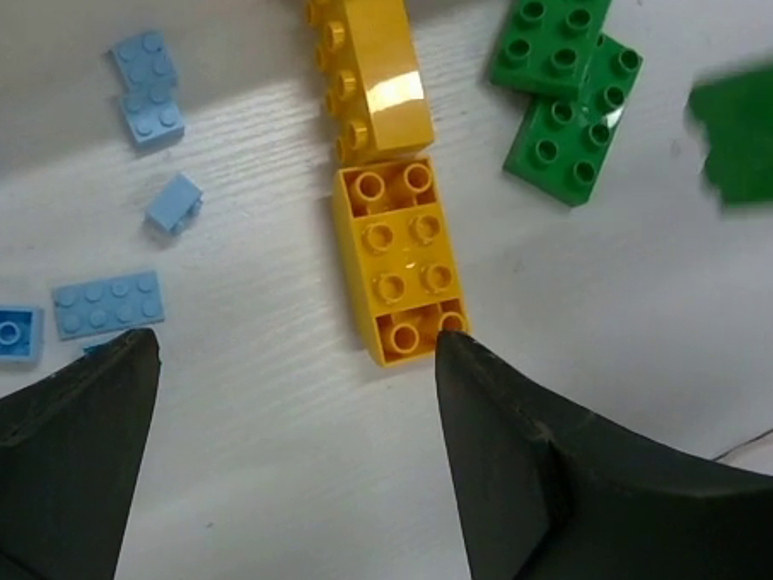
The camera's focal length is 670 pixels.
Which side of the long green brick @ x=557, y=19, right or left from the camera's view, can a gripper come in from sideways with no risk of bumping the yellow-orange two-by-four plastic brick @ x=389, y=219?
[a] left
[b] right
b
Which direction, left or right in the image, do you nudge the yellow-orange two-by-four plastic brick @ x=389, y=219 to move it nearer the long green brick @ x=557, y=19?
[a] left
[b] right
b
